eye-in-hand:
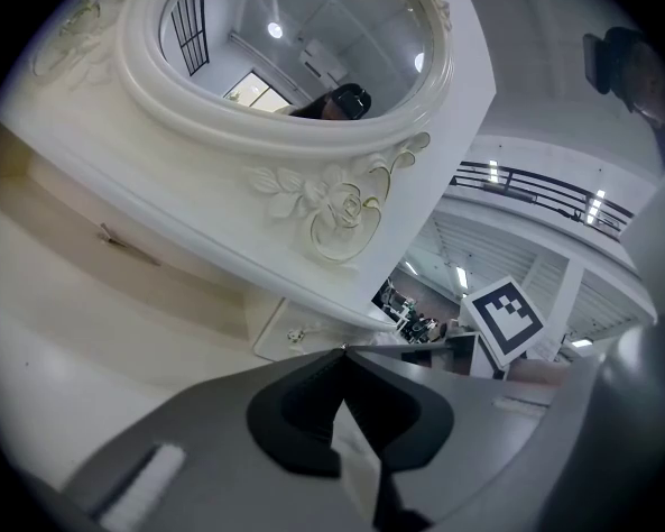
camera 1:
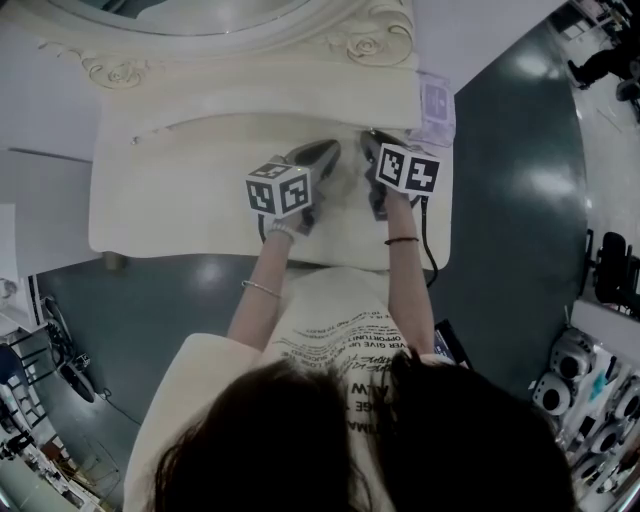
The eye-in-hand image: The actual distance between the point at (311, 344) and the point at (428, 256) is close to 442 centimeters.
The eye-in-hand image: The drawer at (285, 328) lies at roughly 15 centimeters from the camera.
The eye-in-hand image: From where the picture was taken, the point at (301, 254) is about 25 centimeters away.
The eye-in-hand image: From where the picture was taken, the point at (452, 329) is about 14 centimeters away.
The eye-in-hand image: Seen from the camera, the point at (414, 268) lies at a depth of 446 centimeters.
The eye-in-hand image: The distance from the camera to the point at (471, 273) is 340 centimeters.
